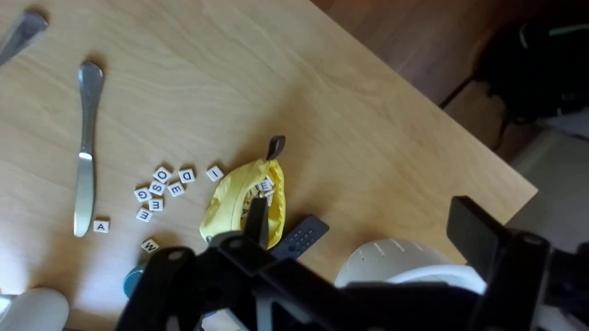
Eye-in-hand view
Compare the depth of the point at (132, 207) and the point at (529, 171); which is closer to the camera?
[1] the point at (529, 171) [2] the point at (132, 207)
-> [2]
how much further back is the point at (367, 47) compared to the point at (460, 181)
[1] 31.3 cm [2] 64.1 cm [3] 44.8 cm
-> [2]
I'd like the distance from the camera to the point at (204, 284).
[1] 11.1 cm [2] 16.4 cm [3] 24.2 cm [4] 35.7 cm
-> [1]
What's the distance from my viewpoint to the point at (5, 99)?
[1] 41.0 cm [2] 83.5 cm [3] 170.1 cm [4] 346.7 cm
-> [1]
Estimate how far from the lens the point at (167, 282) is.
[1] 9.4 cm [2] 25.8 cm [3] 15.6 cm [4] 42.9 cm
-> [1]
